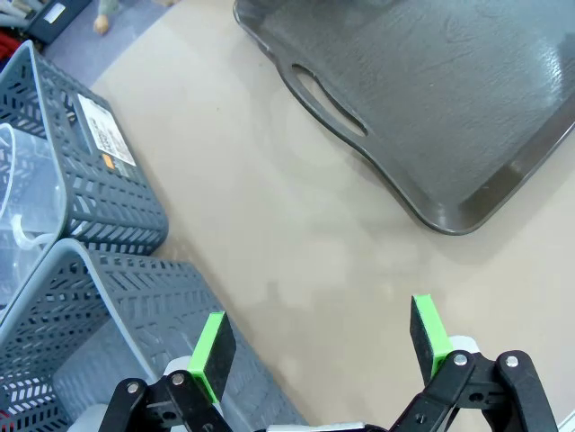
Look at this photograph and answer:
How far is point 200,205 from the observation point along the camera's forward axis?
0.274 meters

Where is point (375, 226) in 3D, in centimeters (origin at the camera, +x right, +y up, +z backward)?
(6.4, -0.4, -23.9)

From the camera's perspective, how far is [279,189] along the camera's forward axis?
0.259 meters

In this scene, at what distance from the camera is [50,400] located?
0.282 metres

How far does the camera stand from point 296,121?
10.27 inches

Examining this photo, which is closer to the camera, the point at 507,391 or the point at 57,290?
the point at 507,391

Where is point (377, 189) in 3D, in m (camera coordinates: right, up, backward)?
(0.067, 0.024, -0.241)

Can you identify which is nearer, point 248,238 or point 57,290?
point 57,290

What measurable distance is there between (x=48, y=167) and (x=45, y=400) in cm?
28.8

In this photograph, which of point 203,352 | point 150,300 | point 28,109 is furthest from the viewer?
point 28,109

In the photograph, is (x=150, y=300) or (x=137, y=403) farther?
(x=150, y=300)

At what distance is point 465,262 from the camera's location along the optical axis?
220mm

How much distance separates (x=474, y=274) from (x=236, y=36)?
0.987 feet

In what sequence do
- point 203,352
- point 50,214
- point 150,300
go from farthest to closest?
point 50,214
point 150,300
point 203,352

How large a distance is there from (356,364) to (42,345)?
0.278m

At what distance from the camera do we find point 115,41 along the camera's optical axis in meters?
1.529

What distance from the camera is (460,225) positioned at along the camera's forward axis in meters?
0.199

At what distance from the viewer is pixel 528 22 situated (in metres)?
0.211

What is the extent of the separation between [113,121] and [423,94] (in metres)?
0.297

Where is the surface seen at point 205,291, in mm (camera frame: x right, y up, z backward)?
(-68, -56, -252)

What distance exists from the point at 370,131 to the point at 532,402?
0.705ft

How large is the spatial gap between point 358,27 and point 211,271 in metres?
0.250

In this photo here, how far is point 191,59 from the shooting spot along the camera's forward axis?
0.293 meters
